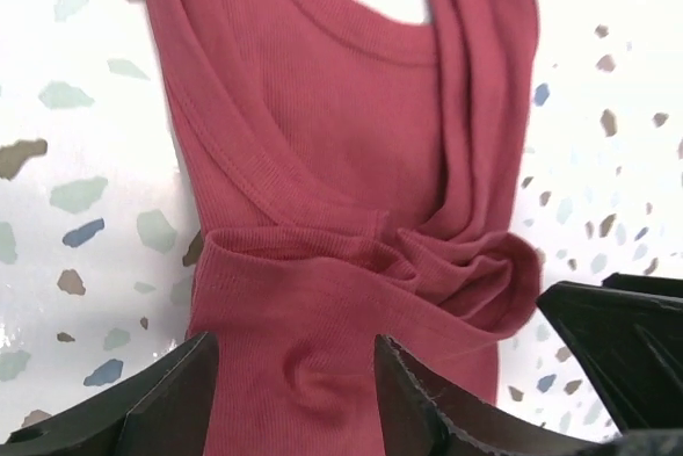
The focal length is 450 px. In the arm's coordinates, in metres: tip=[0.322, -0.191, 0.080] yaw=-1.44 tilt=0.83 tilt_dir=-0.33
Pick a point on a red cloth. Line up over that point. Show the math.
Red cloth: at (351, 139)
Going straight down, the gripper lands at: (255, 318)
Offset right in the image ≈ 0.054 m
Offset up in the image ≈ 0.077 m
Image right, in the arm's axes = (cos(yaw), sin(yaw)) = (cos(-1.44), sin(-1.44)) = (0.130, -0.991)
Image up, in the arm's axes = (-sin(yaw), cos(yaw)) = (0.991, 0.130)
Move = offset right * image right + offset up * image up = 0.054 * (0.130, -0.991) + 0.077 * (0.991, 0.130) = (0.083, -0.044) m
New position = tip + move = (0.322, -0.191) + (0.083, -0.044) = (0.405, -0.235) m
Distance to move = sqrt(0.083^2 + (-0.044)^2) = 0.094 m
Lined up before moving (within 0.02 m)? 0.094 >= 0.02, so no
